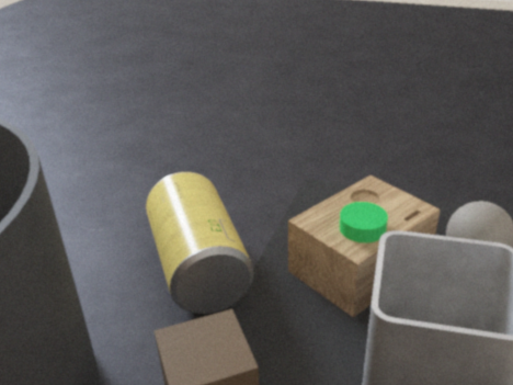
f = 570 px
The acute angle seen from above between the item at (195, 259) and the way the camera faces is 16°.
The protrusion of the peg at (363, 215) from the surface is 13 mm.
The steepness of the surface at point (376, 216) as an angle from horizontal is 0°.
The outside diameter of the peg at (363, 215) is 38 mm.
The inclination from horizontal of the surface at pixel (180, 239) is 32°.
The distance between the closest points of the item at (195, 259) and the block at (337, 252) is 39 mm.
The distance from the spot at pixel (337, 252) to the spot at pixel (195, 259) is 107 mm.
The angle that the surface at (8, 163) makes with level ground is 90°.
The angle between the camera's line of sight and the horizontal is 33°.
